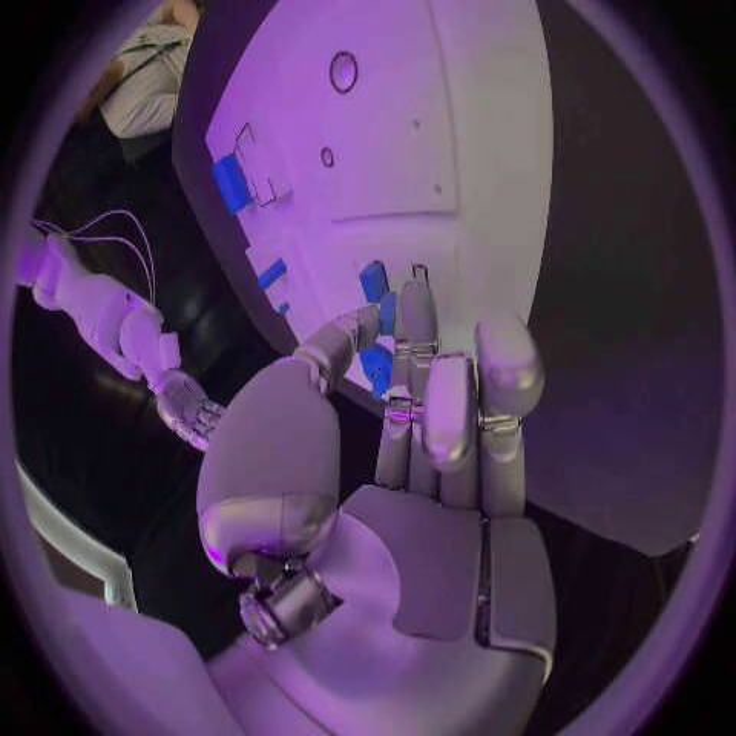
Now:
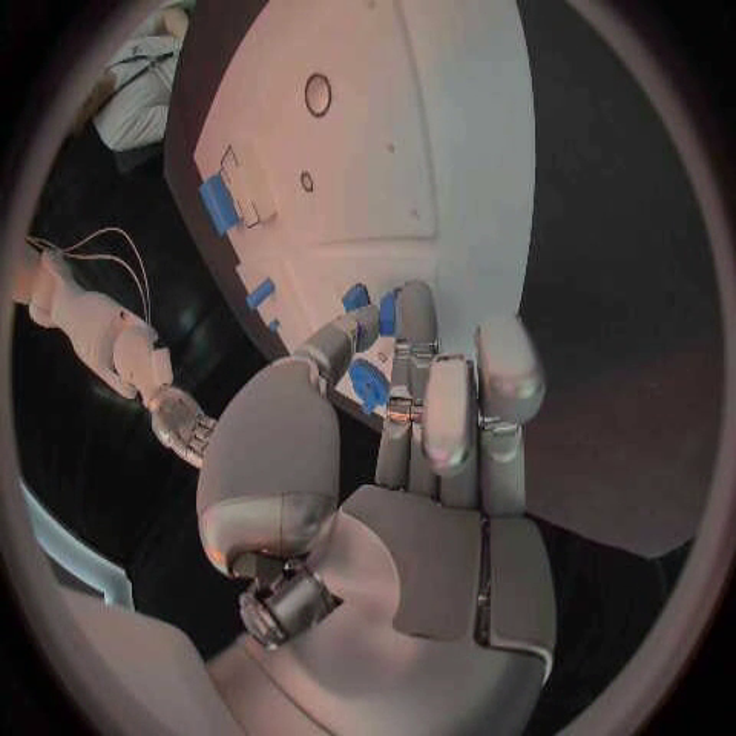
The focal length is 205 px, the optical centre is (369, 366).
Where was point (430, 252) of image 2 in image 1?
[450, 230]
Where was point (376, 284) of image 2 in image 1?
[394, 262]
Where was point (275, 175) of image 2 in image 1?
[293, 152]
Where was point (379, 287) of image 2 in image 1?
[397, 266]
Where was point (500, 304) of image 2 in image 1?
[518, 285]
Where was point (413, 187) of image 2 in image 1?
[436, 165]
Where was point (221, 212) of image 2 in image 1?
[233, 192]
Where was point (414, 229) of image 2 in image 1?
[436, 206]
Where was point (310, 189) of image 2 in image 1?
[330, 164]
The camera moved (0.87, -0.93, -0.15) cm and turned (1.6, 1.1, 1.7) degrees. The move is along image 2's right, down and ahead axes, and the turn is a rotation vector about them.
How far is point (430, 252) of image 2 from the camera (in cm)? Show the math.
Match in image 1: (450, 230)
Lens distortion: too large to triangulate
Depth: about 11.2 cm
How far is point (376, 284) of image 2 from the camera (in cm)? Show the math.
Match in image 1: (394, 262)
Lens distortion: too large to triangulate
Depth: about 14.8 cm
